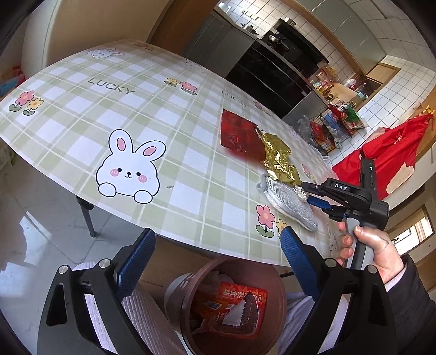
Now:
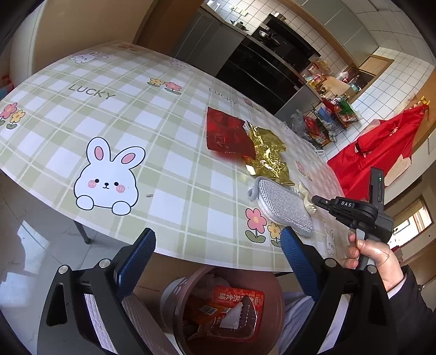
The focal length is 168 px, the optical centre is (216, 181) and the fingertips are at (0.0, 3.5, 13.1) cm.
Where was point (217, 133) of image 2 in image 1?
[231, 132]
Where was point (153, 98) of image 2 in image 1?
[170, 97]
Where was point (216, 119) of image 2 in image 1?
[230, 120]
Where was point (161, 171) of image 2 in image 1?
[180, 165]
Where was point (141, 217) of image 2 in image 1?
[162, 206]
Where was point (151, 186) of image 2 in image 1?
[171, 178]
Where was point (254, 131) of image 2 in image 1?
[263, 137]
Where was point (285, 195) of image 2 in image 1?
[293, 195]
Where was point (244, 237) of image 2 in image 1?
[255, 231]
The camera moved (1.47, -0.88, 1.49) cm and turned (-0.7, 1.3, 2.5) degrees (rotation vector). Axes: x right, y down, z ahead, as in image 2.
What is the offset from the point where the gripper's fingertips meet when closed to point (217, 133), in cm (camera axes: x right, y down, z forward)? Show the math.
Same point in image 1: (231, 132)
Lens distortion: small
With the camera's turn undone = (231, 132) rotated by (0.7, -1.3, -2.5) degrees = (225, 129)
Parallax in x = 225 - 217 = 8 px, too small to triangulate
Depth by eye ~ 26.4 cm
Right of the camera ~ 0.2 cm
Down from the camera ~ -7.8 cm
From the fingertips = (right, down, depth) - fingertips = (0.2, -7.8, 26.4) - (0.0, 3.5, 13.1) = (0.2, -11.3, 13.3) cm
Is that point where the fingertips would close? no
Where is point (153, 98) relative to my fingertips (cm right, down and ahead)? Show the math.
Same point in image 1: (170, 97)
Lens distortion: too large to triangulate
Depth by eye ~ 26.2 cm
Right of the camera ~ -11.5 cm
Down from the camera ~ -15.0 cm
From the fingertips = (right, down, depth) - fingertips = (-11.5, -15.0, 26.2) - (0.0, 3.5, 13.1) = (-11.5, -18.5, 13.1) cm
Is that point where the fingertips would close? no
